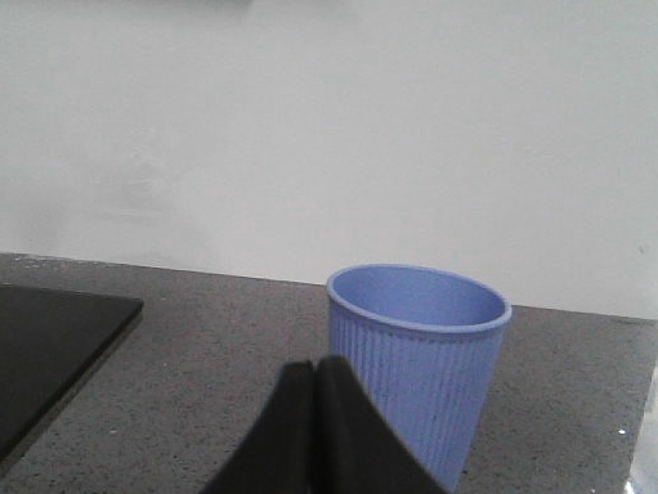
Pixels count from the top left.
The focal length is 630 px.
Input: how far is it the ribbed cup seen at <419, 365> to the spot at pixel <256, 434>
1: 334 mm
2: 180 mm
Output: 2
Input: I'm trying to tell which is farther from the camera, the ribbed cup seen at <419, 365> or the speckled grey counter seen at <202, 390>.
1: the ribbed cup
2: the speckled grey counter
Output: 2
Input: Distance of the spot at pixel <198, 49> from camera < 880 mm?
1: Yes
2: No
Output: 1
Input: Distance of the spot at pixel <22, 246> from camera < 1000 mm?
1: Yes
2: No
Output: 1
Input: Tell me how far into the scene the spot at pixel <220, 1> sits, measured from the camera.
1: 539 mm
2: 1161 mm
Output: 1
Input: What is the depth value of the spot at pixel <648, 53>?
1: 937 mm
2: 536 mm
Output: 2
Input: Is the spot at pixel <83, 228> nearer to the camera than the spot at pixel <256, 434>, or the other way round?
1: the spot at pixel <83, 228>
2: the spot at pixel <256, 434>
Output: 2
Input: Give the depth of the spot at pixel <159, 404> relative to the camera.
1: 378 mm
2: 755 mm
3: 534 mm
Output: 1
